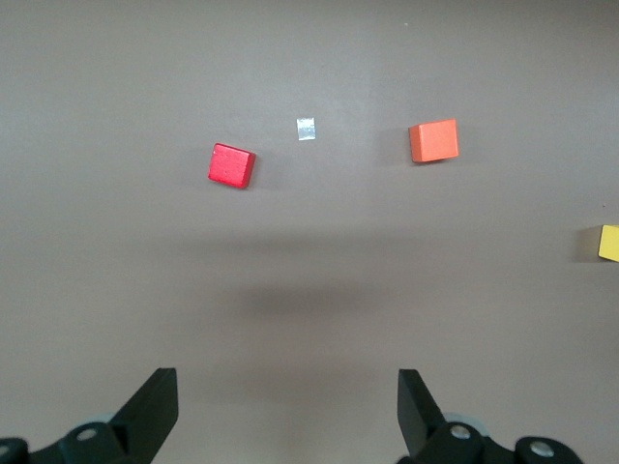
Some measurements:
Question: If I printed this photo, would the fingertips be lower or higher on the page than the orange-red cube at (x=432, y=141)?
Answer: In the photo, the fingertips appear lower than the orange-red cube at (x=432, y=141).

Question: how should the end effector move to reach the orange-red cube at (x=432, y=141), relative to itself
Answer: Move the gripper 17.1 cm to the right, 15.9 cm up and 35.2 cm forward.

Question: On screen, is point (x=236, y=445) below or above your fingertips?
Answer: Point (x=236, y=445) appears below the fingertips in the picture.

